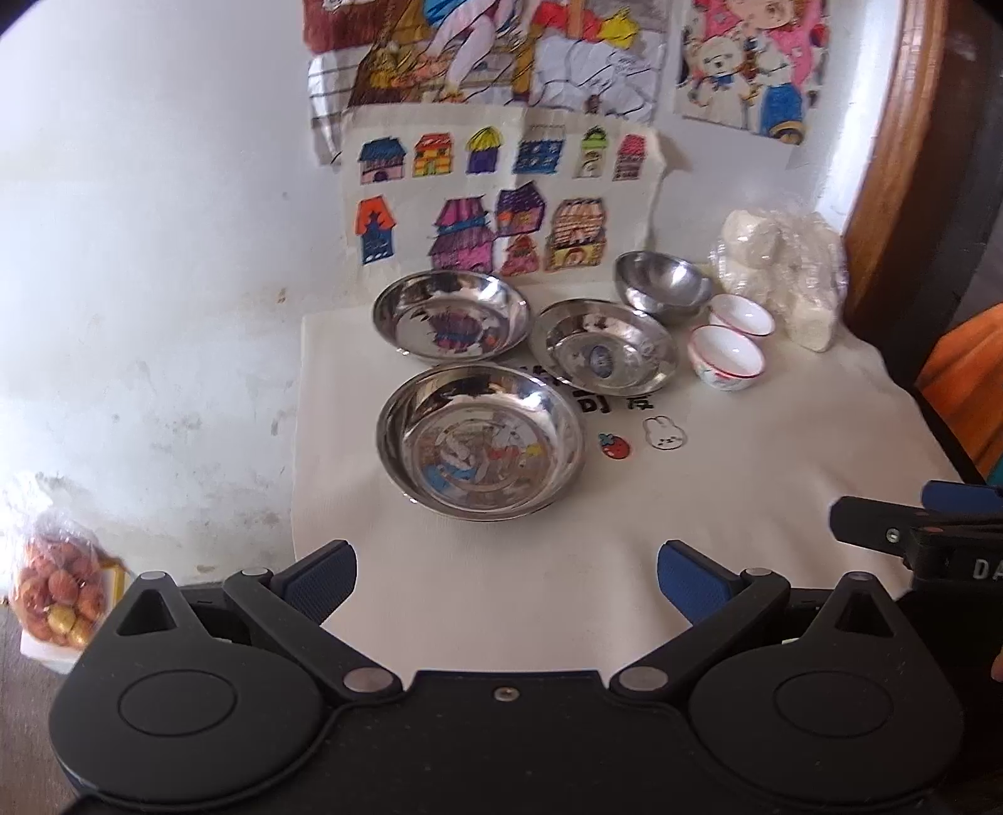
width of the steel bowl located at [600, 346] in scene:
6.0 inches
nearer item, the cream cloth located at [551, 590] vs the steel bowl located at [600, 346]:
The cream cloth
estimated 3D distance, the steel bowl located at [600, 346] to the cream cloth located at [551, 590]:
11.0 inches
